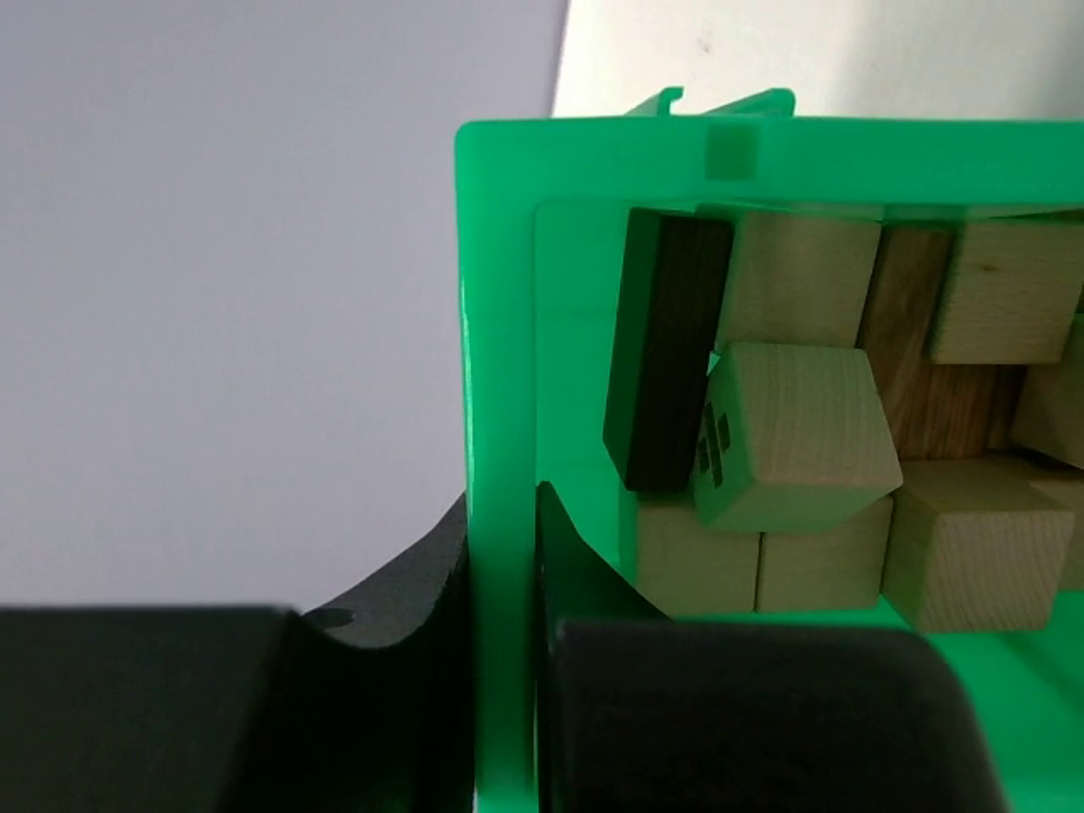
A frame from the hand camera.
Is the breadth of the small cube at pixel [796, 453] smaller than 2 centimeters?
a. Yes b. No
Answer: b
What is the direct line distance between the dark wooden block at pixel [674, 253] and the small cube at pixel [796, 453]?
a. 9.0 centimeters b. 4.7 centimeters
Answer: b
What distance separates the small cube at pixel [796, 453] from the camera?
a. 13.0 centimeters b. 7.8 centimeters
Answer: a
